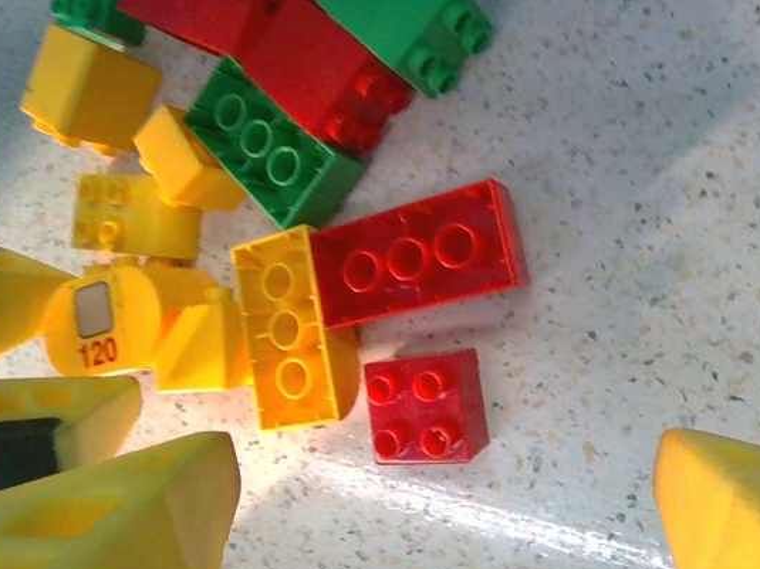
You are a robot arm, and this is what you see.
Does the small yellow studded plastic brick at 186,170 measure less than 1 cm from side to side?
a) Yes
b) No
b

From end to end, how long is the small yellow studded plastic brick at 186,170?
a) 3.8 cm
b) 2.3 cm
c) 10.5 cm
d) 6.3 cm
a

